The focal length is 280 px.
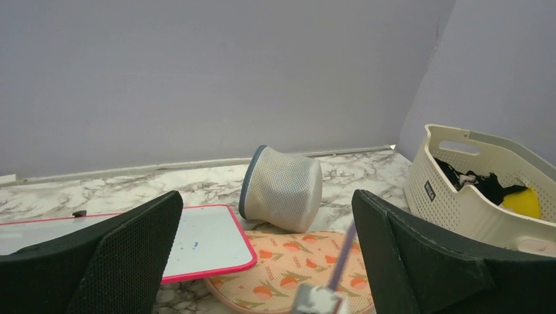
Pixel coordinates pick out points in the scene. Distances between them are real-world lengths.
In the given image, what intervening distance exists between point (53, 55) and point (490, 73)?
1.03m

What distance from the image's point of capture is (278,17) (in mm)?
656

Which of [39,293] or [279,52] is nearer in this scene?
[39,293]

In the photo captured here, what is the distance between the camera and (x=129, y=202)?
60.3cm

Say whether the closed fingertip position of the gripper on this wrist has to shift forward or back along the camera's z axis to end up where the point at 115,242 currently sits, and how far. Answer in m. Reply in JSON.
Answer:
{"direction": "back", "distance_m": 0.062}

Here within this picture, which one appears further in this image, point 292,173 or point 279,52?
point 279,52

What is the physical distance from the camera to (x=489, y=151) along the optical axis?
0.76 meters

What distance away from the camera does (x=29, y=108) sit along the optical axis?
561mm

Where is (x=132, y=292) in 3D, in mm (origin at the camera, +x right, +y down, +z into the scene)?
(-51, 46, 97)

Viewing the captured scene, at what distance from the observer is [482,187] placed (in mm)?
686

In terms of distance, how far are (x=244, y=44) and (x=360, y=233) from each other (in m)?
0.62

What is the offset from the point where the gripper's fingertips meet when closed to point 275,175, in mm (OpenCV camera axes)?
(-2, 10, 389)

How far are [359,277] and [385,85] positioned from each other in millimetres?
646

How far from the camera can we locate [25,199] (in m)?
0.56

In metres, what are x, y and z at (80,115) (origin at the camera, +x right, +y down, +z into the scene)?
(-0.430, -0.097, 0.604)

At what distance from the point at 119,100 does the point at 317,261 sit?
1.748ft

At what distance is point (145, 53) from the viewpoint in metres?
0.59

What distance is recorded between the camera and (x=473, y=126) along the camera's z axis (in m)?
0.83

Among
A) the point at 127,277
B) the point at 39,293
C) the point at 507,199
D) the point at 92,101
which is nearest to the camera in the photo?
the point at 39,293

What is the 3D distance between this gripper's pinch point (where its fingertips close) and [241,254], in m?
0.21

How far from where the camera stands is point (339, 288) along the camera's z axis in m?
0.46

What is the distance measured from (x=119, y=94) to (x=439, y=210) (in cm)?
72.9

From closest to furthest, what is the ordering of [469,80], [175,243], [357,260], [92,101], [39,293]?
[39,293]
[175,243]
[357,260]
[92,101]
[469,80]

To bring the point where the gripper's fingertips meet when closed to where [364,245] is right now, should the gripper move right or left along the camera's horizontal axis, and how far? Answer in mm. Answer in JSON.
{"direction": "right", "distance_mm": 46}

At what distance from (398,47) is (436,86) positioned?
0.652 feet

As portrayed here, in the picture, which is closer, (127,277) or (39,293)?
(39,293)

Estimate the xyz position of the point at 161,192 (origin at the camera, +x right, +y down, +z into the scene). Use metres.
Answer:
(-0.272, 0.073, 0.646)
